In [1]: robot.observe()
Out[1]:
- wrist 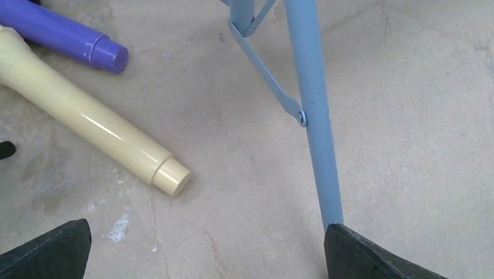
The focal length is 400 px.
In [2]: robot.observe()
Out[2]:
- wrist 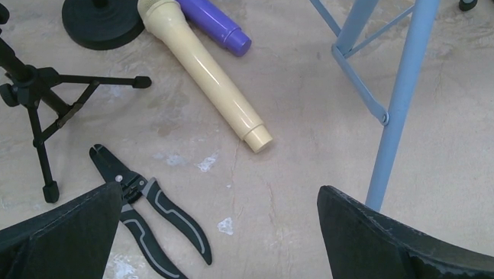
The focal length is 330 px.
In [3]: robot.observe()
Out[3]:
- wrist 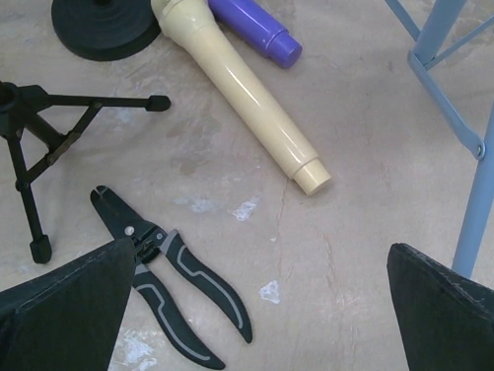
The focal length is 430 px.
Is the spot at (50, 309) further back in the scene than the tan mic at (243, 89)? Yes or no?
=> no
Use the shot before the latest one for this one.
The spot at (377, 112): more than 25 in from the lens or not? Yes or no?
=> no
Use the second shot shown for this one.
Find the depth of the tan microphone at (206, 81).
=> The distance from the camera to the tan microphone at (206, 81) comes out to 14.3 in.
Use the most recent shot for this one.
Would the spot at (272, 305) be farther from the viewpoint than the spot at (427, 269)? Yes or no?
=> yes
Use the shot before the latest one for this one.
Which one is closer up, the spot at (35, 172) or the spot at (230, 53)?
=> Weighing the spot at (35, 172) against the spot at (230, 53) for camera distance, the nearer is the spot at (35, 172).
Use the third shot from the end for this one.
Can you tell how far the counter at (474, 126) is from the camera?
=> The range from the camera to the counter at (474, 126) is 13.3 in.
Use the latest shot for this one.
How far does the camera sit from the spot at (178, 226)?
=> The spot at (178, 226) sits 14.1 in from the camera.
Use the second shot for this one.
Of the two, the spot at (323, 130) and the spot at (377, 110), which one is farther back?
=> Of the spot at (323, 130) and the spot at (377, 110), the more remote from the camera is the spot at (323, 130).
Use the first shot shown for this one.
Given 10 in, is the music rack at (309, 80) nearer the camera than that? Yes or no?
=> yes
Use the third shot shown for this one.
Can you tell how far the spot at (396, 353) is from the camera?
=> The z-distance from the camera to the spot at (396, 353) is 12.3 in.
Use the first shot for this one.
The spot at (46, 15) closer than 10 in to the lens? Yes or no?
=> no
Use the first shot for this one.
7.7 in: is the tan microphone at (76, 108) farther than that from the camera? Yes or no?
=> yes
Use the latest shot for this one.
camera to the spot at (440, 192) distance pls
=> In camera coordinates, the spot at (440, 192) has a depth of 13.7 in.
